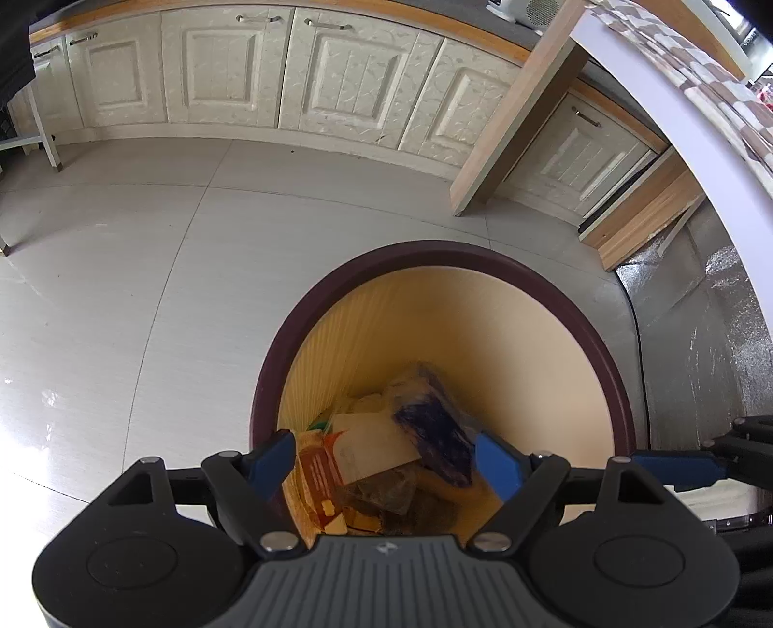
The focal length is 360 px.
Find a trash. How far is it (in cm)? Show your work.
Pixel: (387, 455)
Endpoints: (332, 454), (402, 429)
Span in the image = sqrt((402 - 332)**2 + (454 - 429)**2) = 74 px
Actual span ~ 7.5 cm
Distance from the camera = focal length * actual span / span in the image = 360 * 7.5 / 74 = 36.5 cm
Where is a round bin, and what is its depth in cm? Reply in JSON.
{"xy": [622, 410], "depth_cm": 21.9}
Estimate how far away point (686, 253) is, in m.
0.78
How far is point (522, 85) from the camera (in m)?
0.60
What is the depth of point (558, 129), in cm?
77.0
